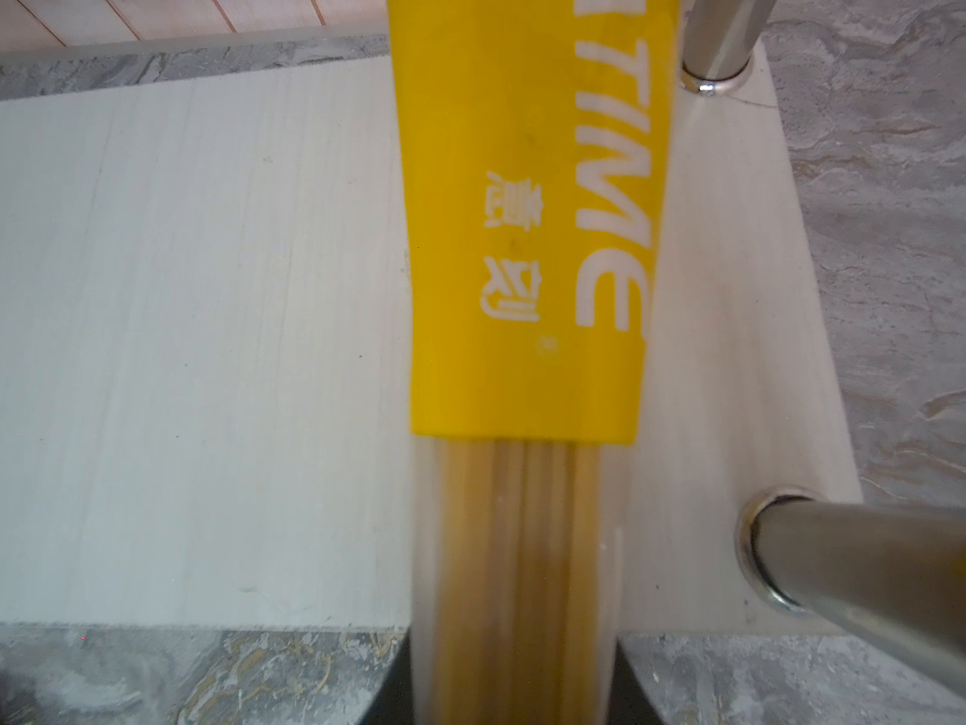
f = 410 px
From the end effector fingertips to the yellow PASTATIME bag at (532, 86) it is 9.6 cm.
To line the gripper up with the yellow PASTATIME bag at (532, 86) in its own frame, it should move 0.7 cm right and 9.4 cm up.
